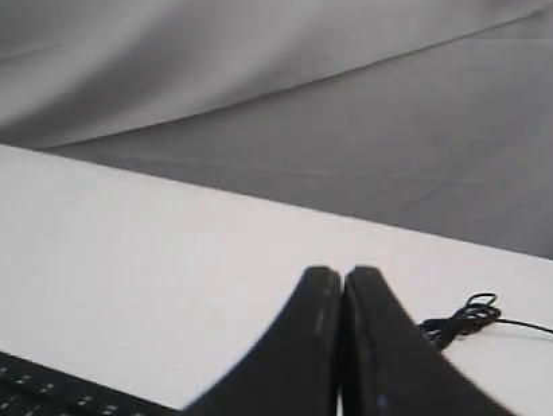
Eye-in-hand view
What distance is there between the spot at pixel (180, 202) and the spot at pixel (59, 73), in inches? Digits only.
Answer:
29.4
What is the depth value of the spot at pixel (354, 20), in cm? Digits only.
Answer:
111.3
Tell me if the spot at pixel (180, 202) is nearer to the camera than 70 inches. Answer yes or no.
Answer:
yes
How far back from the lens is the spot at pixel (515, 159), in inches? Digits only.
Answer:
44.1
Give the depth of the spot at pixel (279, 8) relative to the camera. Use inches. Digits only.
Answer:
45.2
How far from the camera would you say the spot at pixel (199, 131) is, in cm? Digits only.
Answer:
133.7
